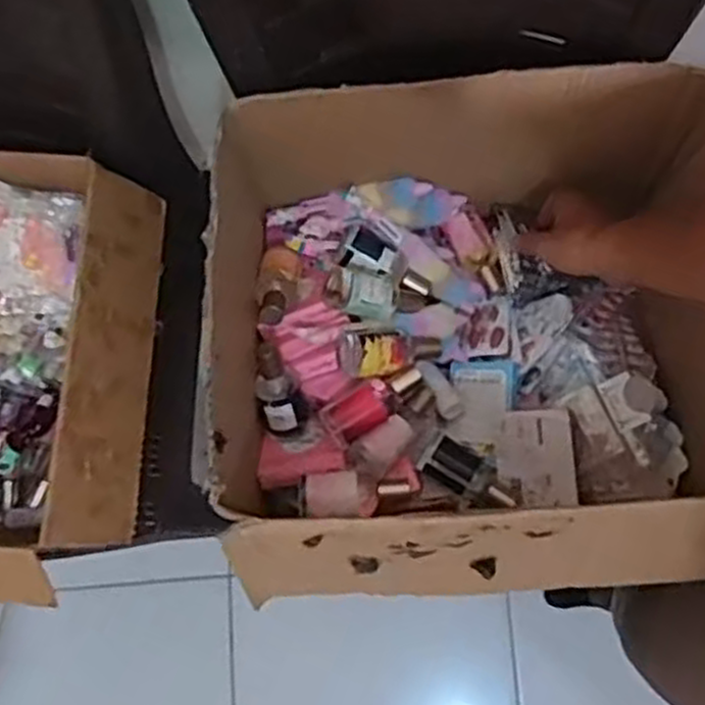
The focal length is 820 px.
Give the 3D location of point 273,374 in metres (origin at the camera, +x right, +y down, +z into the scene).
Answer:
(-0.068, 0.018, 0.725)

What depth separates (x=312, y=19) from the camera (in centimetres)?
63.2

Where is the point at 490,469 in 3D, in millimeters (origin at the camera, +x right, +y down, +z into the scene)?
(129, 108, 769)

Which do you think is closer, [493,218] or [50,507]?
[50,507]

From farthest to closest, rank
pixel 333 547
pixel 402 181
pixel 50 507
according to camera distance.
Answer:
pixel 402 181 → pixel 50 507 → pixel 333 547

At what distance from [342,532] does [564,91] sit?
0.39 meters

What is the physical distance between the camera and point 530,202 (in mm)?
820

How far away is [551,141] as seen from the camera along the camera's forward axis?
0.72 metres

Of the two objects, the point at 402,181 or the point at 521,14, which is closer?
the point at 521,14

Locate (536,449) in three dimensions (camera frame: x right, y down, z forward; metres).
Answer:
(0.166, 0.086, 0.742)

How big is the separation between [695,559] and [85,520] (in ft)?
1.60

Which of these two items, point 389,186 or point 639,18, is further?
point 389,186

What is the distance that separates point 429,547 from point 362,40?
40.2cm

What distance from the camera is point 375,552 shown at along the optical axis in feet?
1.94

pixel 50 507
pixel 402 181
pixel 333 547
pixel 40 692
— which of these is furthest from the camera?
pixel 40 692

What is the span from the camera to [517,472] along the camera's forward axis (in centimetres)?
75.6

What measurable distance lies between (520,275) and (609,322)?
10.2 cm

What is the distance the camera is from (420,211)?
77.6cm

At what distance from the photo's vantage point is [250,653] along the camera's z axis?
1365 millimetres

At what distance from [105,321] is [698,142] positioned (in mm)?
532

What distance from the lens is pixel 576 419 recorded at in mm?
749

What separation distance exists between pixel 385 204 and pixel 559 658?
1306mm

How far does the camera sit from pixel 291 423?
0.73m
